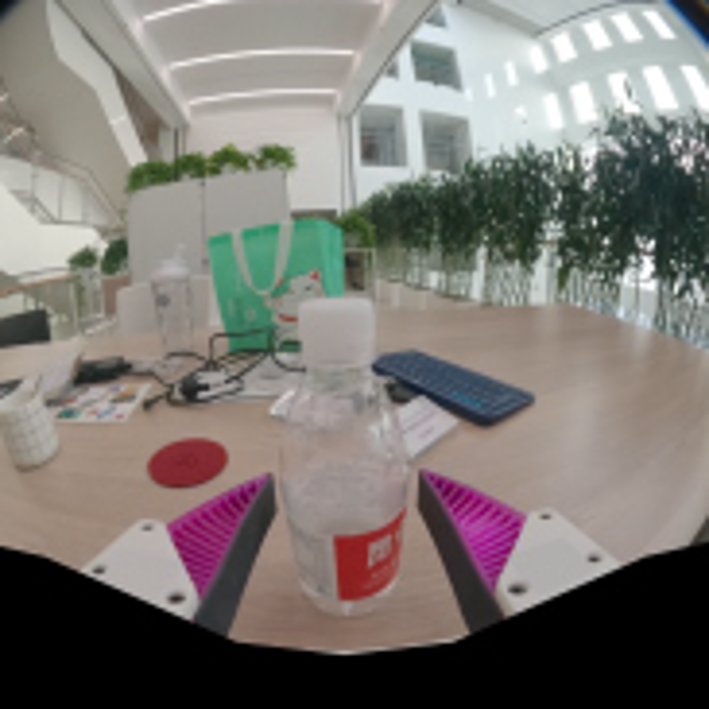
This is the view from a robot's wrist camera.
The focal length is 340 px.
(1) What's the depth of the surface at (203, 199) in this frame? I need it in metres.
Solution: roughly 2.52 m
(2) Please verify whether the lens is less than 9 m from the surface at (327, 79).
Solution: yes
(3) Depth estimate for the surface at (249, 156), please. I need it in metres.
Solution: roughly 2.60 m
(4) What's the camera depth reading for the surface at (571, 242)? I need it in metres.
Solution: roughly 2.03 m
(5) What distance is the surface at (331, 79) from the camera at? I need it in metres.
Solution: roughly 5.69 m
(6) How far into the scene is the surface at (377, 176), counting from the camera? I need it in metres.
Solution: roughly 6.52 m
